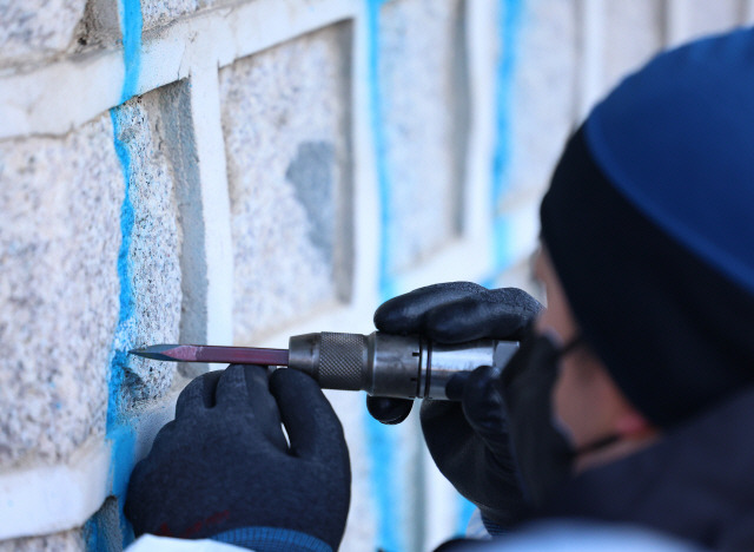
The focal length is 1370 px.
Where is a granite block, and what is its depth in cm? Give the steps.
Position in the image: (146, 245)
Edge pixels: (146, 94), (149, 396)
Size in the image = sqrt((149 - 146)^2 + (396 - 94)^2) = 302 px
Real size ≈ 22.7 cm
Depth = focal length * real size / size in the image = 1370 * 22.7 / 302 = 103.0 cm
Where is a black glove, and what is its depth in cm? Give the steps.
Position in the image: (480, 402)
Edge pixels: (449, 284), (489, 520)
Size in the image = sqrt((489 - 449)^2 + (520 - 284)^2) = 239 px
Real size ≈ 18.5 cm
Depth = focal length * real size / size in the image = 1370 * 18.5 / 239 = 106.0 cm
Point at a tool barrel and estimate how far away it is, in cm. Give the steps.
Position in the image: (331, 359)
Edge pixels: (289, 347), (368, 368)
Size in the image = sqrt((368 - 289)^2 + (368 - 347)^2) = 82 px
Real size ≈ 5.9 cm
Depth = focal length * real size / size in the image = 1370 * 5.9 / 82 = 98.6 cm
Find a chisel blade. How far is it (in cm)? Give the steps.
Position in the image: (213, 354)
Edge pixels: (129, 352), (286, 357)
Size in the image = sqrt((286 - 129)^2 + (357 - 352)^2) = 157 px
Real size ≈ 11.3 cm
Depth = focal length * real size / size in the image = 1370 * 11.3 / 157 = 98.6 cm
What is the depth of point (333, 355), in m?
1.00
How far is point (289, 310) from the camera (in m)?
1.27
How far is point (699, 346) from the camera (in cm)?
78.3
